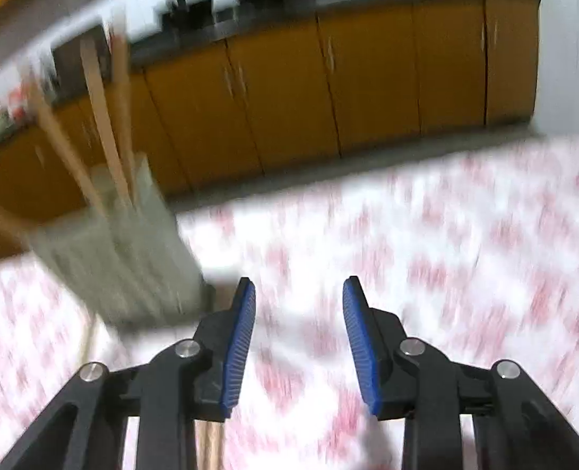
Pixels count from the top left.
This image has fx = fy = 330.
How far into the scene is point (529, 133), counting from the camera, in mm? It's about 1400 mm away.
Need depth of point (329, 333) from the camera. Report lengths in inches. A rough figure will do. Around 11 in.
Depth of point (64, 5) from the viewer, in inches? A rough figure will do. Estimated at 50 in.
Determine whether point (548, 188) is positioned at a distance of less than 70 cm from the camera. yes
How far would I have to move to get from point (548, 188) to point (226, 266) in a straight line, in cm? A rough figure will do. Best guess: 41 cm.
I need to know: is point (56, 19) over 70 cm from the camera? yes
